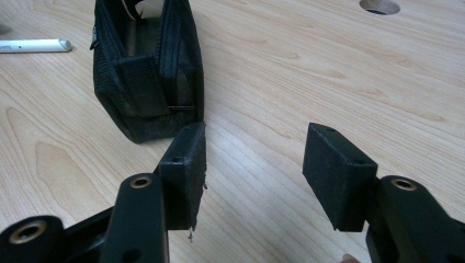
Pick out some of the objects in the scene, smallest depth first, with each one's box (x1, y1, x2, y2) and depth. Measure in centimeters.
1. black fabric pouch: [91, 0, 204, 144]; 11.5 cm
2. white marker pen: [0, 39, 72, 53]; 25.2 cm

